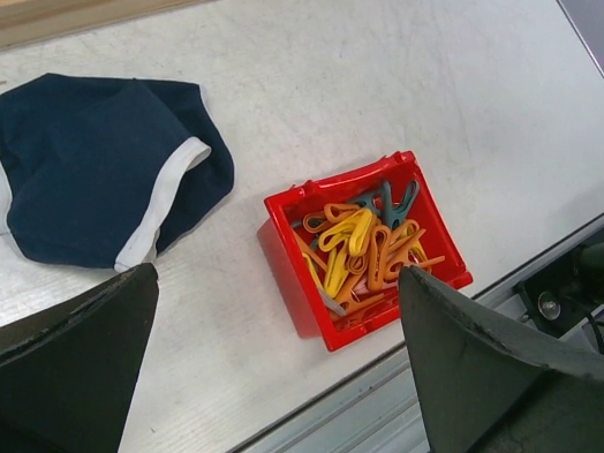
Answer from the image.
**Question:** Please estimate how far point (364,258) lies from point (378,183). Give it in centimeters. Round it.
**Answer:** 7 cm

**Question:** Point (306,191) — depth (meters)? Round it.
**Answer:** 0.34 m

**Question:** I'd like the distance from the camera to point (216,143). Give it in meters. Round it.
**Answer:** 0.38 m

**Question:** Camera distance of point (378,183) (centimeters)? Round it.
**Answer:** 41 cm

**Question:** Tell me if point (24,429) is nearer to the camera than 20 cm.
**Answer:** Yes

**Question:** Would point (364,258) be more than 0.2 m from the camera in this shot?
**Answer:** Yes

